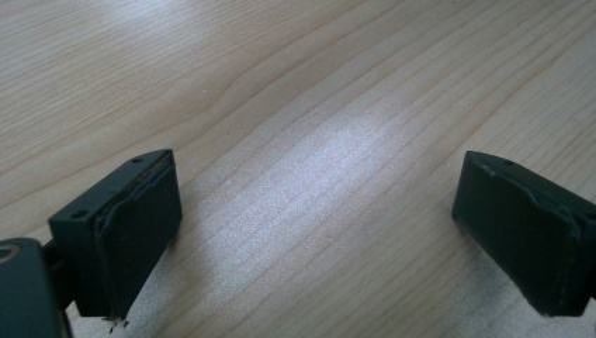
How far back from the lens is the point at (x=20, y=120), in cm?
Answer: 11.1
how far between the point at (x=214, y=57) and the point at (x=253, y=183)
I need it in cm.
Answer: 5.9
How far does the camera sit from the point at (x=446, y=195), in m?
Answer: 0.103
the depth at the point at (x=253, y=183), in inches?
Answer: 4.1
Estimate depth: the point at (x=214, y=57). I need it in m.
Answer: 0.125
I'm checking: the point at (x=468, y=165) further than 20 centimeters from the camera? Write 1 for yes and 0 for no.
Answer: 0
